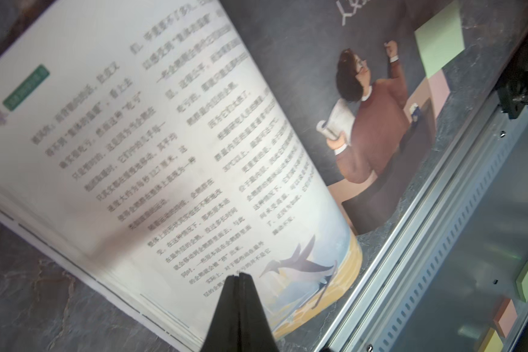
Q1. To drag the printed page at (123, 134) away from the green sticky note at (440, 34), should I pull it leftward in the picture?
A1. Yes

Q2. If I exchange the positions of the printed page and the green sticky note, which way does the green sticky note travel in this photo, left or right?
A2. Left

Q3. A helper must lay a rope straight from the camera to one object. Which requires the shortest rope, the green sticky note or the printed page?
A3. The printed page

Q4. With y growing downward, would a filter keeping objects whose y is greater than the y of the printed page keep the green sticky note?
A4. No

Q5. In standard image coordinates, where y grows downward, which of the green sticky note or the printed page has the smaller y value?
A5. The green sticky note

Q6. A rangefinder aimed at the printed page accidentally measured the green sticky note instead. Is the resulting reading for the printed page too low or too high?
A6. Too high

